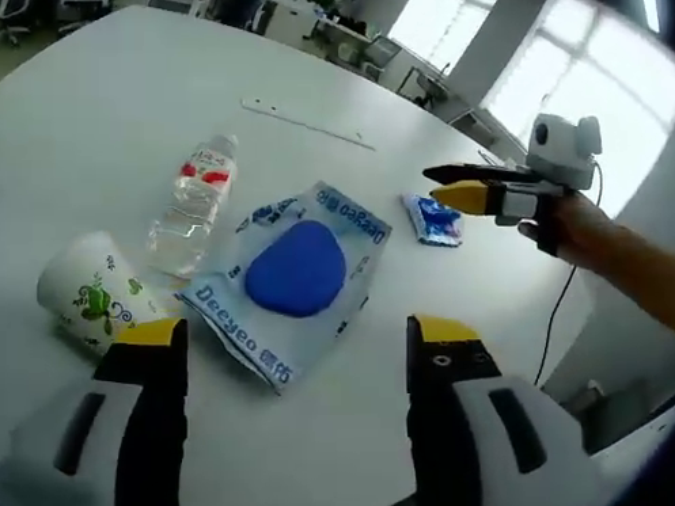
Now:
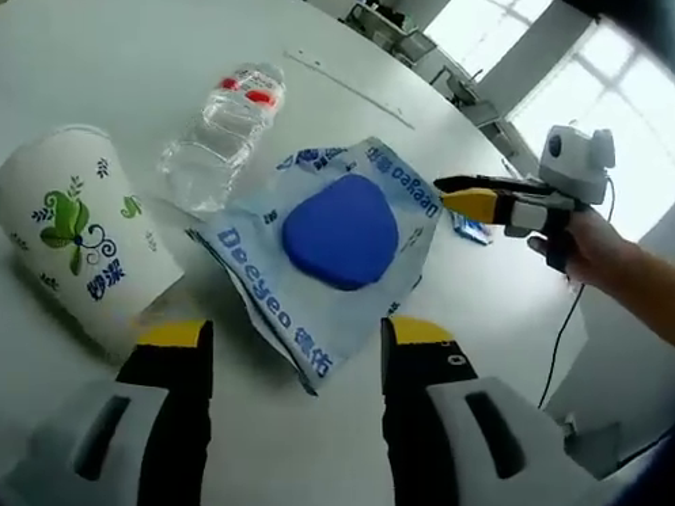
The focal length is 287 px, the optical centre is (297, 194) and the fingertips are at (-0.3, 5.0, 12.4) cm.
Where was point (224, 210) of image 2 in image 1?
[198, 274]
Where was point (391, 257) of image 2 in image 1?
[340, 284]
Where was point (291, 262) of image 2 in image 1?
[254, 303]
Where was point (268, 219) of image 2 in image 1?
[232, 274]
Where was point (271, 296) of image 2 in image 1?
[240, 329]
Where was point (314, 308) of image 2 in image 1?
[276, 334]
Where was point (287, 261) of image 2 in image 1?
[251, 302]
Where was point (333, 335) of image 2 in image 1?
[293, 352]
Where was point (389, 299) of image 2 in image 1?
[339, 319]
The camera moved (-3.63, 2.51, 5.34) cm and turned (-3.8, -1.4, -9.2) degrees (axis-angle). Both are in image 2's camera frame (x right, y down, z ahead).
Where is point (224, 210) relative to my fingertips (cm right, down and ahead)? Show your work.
In image 1: (198, 274)
Lens distortion: too large to triangulate
Depth ≈ 14.9 cm
Right of the camera = (x - centre x) * depth / focal length = (224 - 297) * 14.9 / 287 = -3.8 cm
Down from the camera = (y - centre y) * depth / focal length = (210 - 194) * 14.9 / 287 = 0.8 cm
From the fingertips = (right, down, depth) - fingertips = (-3.8, 0.8, 14.9) - (-0.3, 5.0, 12.4) = (-3.5, -4.2, 2.5) cm
Between the fingers? no
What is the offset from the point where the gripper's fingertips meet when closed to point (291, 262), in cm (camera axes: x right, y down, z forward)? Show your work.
In image 1: (254, 303)
Lens distortion: too large to triangulate
Depth ≈ 16.1 cm
Right of the camera = (x - centre x) * depth / focal length = (291 - 297) * 16.1 / 287 = -0.3 cm
Down from the camera = (y - centre y) * depth / focal length = (262 - 194) * 16.1 / 287 = 3.8 cm
From the fingertips = (right, down, depth) - fingertips = (-0.3, 3.8, 16.1) - (-0.3, 5.0, 12.4) = (0.0, -1.2, 3.7) cm
Between the fingers? no
